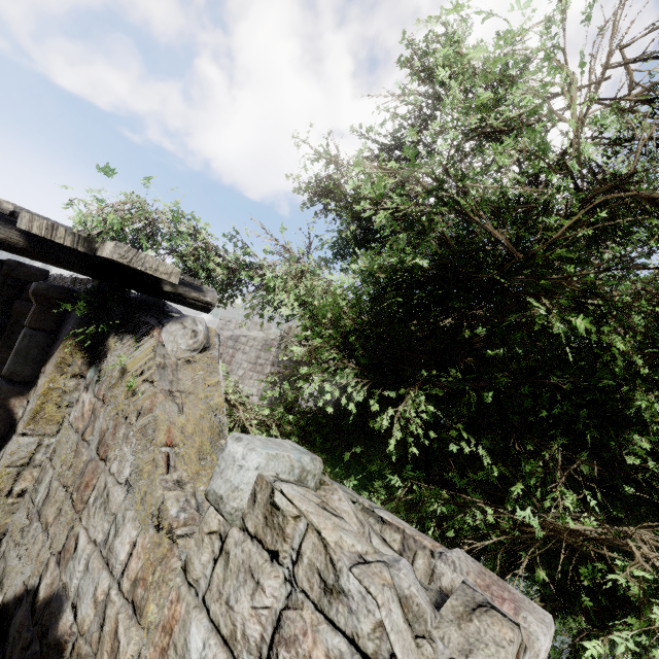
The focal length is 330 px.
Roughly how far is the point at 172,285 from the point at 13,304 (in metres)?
5.91

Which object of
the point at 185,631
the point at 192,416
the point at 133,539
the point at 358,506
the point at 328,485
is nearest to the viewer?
the point at 185,631

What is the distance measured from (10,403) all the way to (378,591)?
494 cm

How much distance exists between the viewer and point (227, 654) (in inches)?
49.6

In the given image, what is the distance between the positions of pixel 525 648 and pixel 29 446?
4961 millimetres

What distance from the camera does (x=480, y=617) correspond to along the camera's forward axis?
4.09 ft

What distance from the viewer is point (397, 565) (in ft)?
4.25

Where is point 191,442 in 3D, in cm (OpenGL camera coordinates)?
(-118, -96, -280)

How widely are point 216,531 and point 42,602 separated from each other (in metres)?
2.64

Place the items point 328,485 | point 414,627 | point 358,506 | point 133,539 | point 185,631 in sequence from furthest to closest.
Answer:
1. point 133,539
2. point 358,506
3. point 328,485
4. point 185,631
5. point 414,627

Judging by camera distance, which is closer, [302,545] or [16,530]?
[302,545]

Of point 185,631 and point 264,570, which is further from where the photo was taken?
point 185,631

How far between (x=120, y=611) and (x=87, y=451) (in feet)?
5.80

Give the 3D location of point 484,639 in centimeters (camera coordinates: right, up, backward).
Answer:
(55, -109, -116)

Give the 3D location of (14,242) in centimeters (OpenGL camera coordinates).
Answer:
(-284, 79, -298)

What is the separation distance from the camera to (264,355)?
71.2ft

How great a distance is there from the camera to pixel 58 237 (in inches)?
117

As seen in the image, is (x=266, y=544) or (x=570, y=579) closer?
(x=266, y=544)

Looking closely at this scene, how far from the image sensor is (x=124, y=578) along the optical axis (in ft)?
7.47

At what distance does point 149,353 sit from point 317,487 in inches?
91.4

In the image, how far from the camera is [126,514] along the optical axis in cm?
257

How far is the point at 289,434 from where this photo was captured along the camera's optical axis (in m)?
4.10

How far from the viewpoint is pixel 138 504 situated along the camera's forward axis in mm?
2527
